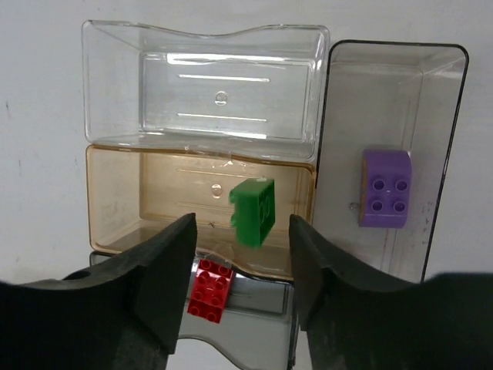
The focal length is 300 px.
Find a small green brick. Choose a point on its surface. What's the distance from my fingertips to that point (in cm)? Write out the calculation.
Where the fingertips would meet: pixel (241, 221), depth ≈ 14.9 cm
Small green brick: pixel (252, 198), depth ≈ 17.2 cm
Ahead = object depth − fingertip depth = 17.2 − 14.9 = 2.3 cm
Right of the fingertips ≈ 0.5 cm
Down from the fingertips ≈ -1.0 cm
Total distance = √(ahead² + right² + down²) = √(2.3² + 0.5² + (-1.0)²) = 2.6 cm
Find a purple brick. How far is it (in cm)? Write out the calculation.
Location: (387, 171)
Edge pixels: (383, 228), (388, 149)
Size in the image = √((388 − 383)² + (228 − 149)²) = 79 px
Physical size ≈ 6.1 cm
Depth = focal length × physical size / size in the image = 300 × 6.1 / 79 = 23.2 cm
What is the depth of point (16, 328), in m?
0.04
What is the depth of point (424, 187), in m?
0.24
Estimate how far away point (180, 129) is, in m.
0.27
